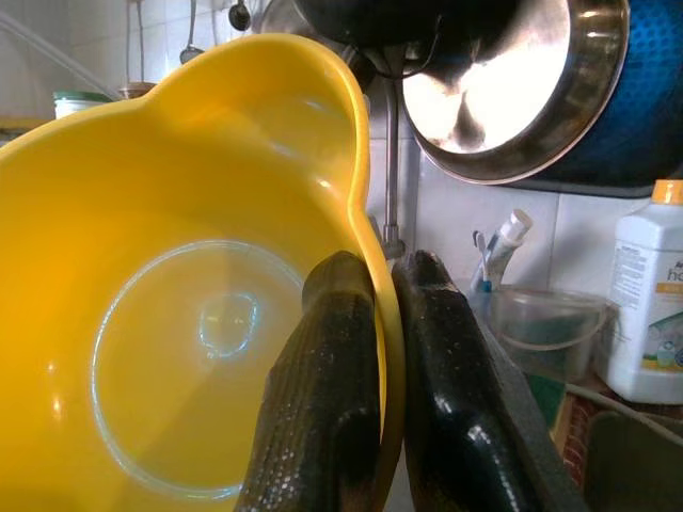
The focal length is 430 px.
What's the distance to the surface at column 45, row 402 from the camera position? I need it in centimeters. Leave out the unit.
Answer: 13.2
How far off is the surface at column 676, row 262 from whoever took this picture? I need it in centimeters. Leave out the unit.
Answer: 40.5
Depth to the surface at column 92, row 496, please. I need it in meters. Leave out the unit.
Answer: 0.129
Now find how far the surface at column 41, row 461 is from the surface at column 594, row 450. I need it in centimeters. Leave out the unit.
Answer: 48.2
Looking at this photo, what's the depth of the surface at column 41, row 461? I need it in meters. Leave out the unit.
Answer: 0.126
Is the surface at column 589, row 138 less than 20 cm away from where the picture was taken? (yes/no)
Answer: No.
